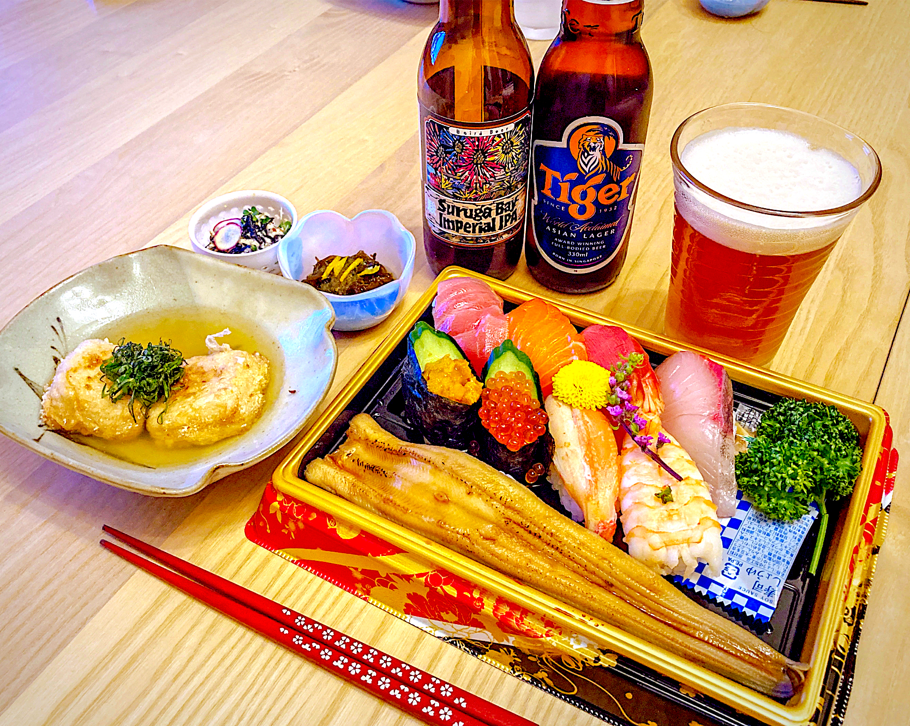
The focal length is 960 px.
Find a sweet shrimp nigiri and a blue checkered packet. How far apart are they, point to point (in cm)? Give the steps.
Sweet shrimp nigiri: at (667, 512), depth ≈ 34.2 cm
Blue checkered packet: at (753, 561), depth ≈ 34.3 cm
Offset in the image plane ≈ 3.6 cm
Depth offset = 34.3 - 34.2 = 0.1 cm
Straight-line distance = √(offset in the image plane² + depth offset²) = √(3.6² + 0.1²) = 3.6 cm
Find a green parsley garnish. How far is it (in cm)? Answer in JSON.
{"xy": [800, 463], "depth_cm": 35.0}
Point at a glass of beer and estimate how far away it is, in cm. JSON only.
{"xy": [757, 220], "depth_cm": 35.1}
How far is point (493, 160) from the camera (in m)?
0.39
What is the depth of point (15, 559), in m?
0.36
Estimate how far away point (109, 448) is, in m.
0.38
